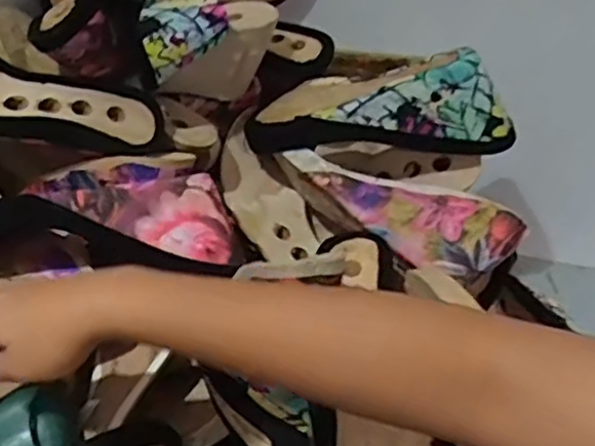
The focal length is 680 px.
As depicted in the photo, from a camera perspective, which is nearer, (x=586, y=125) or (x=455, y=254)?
(x=455, y=254)

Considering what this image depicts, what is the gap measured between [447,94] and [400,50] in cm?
17.0

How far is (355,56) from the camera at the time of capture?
31.34 inches

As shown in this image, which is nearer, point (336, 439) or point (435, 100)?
point (336, 439)

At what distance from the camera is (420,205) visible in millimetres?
580

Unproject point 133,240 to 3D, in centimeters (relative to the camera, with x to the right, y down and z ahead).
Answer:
(-12.0, 1.3, 49.6)

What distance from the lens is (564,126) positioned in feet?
2.148

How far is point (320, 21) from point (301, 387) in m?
0.550

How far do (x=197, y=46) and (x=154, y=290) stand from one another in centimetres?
26.5

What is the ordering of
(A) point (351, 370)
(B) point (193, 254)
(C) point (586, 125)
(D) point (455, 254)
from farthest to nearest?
(C) point (586, 125), (D) point (455, 254), (B) point (193, 254), (A) point (351, 370)

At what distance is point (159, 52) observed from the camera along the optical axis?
0.542m

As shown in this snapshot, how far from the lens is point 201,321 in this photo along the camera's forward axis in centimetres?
36.6

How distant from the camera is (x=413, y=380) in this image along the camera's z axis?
34.7 cm

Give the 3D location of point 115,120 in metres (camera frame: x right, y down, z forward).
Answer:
(-0.152, -0.086, 0.559)

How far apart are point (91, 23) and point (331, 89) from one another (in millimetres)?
226

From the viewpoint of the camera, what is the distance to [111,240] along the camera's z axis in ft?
1.630

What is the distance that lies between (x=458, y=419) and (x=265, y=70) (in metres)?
0.429

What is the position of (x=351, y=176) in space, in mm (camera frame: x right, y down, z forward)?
(46, -40, 594)

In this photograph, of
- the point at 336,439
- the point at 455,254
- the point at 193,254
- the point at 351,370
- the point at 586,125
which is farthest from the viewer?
the point at 586,125

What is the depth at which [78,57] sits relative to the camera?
1.731ft

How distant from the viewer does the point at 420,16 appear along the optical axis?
65.5cm

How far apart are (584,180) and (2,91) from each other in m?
0.574

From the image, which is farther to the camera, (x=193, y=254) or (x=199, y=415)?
(x=199, y=415)
